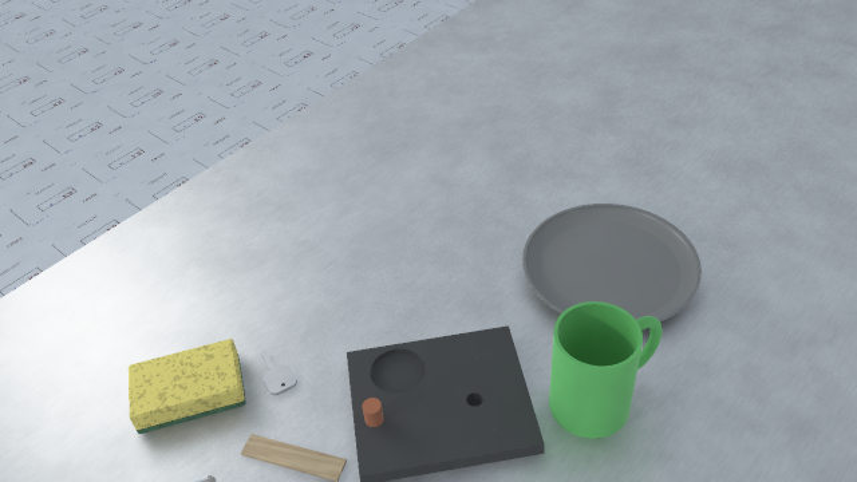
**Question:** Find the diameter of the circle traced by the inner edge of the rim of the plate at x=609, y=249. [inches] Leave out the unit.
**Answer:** 6.9

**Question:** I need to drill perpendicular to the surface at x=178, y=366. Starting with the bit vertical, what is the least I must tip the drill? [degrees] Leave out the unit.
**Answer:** 0

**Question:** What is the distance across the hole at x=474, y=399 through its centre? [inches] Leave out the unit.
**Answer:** 0.6

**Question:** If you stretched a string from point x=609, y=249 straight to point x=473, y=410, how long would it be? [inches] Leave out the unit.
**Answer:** 10.1

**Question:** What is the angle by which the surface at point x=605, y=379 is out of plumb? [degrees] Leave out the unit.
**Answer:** 0

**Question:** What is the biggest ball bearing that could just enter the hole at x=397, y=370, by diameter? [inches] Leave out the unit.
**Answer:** 2.0

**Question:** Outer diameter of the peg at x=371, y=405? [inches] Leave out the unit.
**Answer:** 0.6

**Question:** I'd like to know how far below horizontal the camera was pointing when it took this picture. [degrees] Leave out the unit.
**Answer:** 43

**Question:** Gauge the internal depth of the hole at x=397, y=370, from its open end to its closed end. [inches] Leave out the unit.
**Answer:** 0.3

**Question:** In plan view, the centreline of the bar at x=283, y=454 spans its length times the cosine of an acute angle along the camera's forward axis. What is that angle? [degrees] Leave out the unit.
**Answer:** 68

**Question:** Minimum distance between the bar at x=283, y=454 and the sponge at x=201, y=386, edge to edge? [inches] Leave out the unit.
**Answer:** 1.3

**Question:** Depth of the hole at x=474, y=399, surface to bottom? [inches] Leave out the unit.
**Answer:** 0.5

